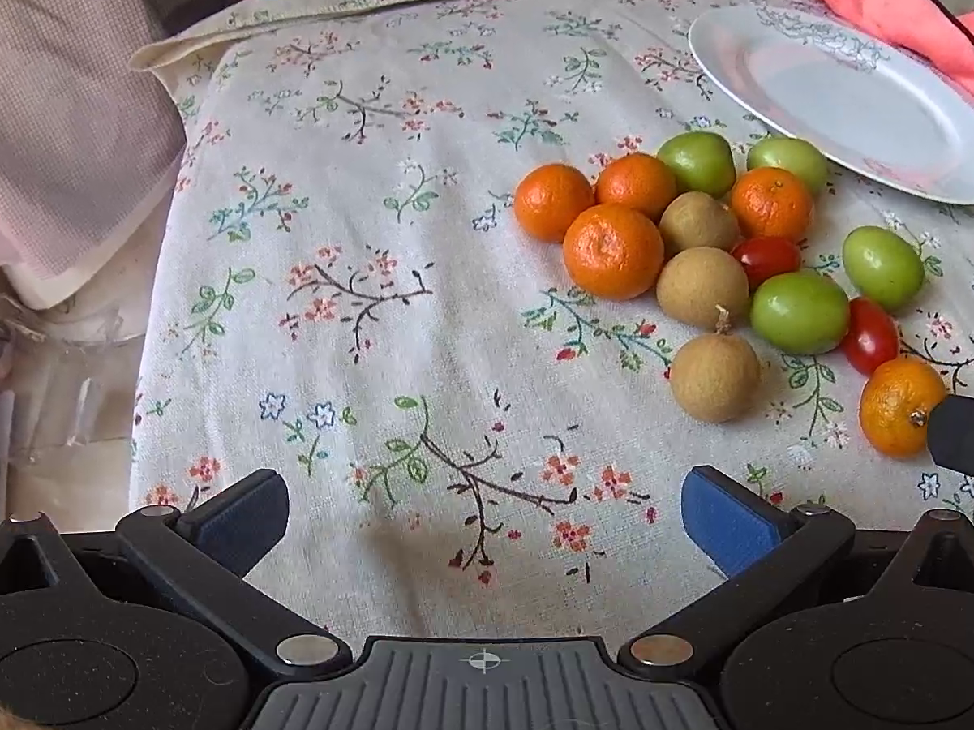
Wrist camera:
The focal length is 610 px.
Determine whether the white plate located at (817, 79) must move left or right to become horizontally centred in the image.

Left.

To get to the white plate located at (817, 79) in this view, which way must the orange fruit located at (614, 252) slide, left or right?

Right.

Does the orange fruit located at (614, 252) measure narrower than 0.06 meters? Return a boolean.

True

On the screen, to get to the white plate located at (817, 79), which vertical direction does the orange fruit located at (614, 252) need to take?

Up.

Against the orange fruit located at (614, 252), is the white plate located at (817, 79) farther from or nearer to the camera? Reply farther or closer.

Farther.

